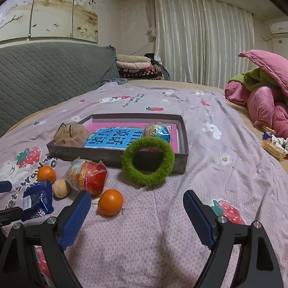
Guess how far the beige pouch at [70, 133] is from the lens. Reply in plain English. The distance from the camera to the beige pouch at [70, 133] is 11.0 inches.
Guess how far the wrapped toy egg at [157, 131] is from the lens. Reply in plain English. The distance from the camera to the wrapped toy egg at [157, 131] is 9.7 inches.
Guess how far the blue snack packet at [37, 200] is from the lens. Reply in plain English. The distance from the camera to the blue snack packet at [37, 200] is 5.4 inches.
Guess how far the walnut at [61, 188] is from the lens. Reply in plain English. The distance from the camera to the walnut at [61, 188] is 6.8 inches.
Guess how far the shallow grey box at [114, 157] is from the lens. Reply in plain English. The distance from the camera to the shallow grey box at [114, 157] is 9.0 inches.
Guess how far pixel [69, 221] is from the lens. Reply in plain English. The distance from the camera to pixel [69, 221] is 2.6 inches.
